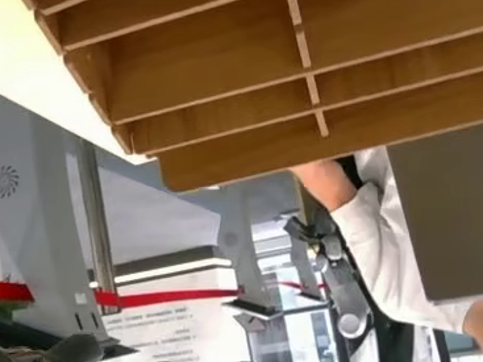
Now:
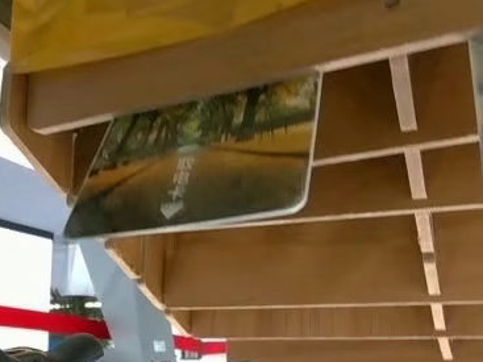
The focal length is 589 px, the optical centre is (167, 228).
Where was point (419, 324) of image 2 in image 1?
[299, 103]
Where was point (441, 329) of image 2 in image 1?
[316, 102]
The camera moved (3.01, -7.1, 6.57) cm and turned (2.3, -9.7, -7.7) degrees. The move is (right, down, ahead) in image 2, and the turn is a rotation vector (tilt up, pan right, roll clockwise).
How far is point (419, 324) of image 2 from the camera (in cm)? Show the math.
Match in image 1: (299, 103)
Lens distortion: small
Without the rotation = (299, 103) rotated by (-2.3, 9.7, 7.7) degrees = (422, 148)
Disparity in y = 148 - 324 = -176 px
Pixels from centre = 148 - 228 = -80 px
Depth = (focal length * move down - pixels from centre * move ahead) / disparity = (589 * (-7.1) - (-80) * 6.57) / (-176) = (-4181.9 - (-525.6)) / (-176) = -3656.3 / (-176) = 20.8 cm
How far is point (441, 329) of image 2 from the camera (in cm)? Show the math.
Match in image 1: (316, 102)
Lens distortion: small
Without the rotation = (316, 102) rotated by (-2.3, 9.7, 7.7) degrees = (441, 149)
Disparity in y = 149 - 329 = -180 px
Pixels from centre = 149 - 228 = -79 px
Depth = (focal length * move down - pixels from centre * move ahead) / disparity = (589 * (-7.1) - (-79) * 6.57) / (-180) = (-4181.9 - (-519.03)) / (-180) = -3662.87 / (-180) = 20.3 cm
